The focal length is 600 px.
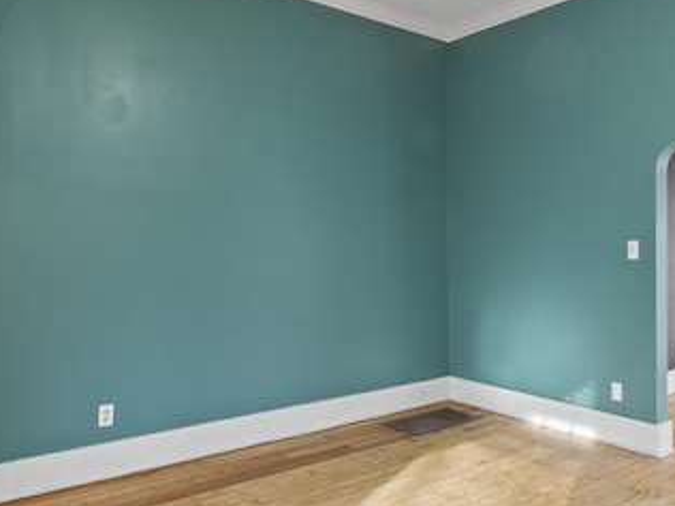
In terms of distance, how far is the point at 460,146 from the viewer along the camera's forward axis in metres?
4.93

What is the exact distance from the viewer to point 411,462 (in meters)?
3.63

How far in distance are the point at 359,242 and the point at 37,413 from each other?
2.25 m

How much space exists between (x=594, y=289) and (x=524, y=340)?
71 cm

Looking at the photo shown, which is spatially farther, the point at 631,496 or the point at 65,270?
the point at 65,270

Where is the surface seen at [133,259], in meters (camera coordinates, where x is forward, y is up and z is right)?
(3.71, -0.04, -1.14)

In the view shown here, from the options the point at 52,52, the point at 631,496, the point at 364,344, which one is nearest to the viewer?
the point at 631,496

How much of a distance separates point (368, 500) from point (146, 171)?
2.25 metres

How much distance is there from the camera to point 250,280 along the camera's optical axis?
4.10 m

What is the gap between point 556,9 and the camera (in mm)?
4099

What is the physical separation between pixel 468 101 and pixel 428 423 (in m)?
2.57

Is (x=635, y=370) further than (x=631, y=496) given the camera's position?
Yes

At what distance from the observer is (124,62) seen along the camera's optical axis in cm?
370

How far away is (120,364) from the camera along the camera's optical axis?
3660 millimetres

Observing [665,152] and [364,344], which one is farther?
[364,344]

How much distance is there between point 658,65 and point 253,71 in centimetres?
260

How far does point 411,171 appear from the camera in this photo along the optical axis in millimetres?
4826

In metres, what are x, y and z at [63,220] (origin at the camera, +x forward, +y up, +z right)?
(3.53, 0.17, -1.44)

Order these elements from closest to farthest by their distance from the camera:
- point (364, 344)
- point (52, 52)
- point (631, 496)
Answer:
point (631, 496)
point (52, 52)
point (364, 344)

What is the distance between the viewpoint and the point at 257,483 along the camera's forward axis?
3.45 meters

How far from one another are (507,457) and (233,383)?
5.86 ft

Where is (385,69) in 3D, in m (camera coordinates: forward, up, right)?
(4.69, 1.43, 0.40)

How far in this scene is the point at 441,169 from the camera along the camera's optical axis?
197 inches
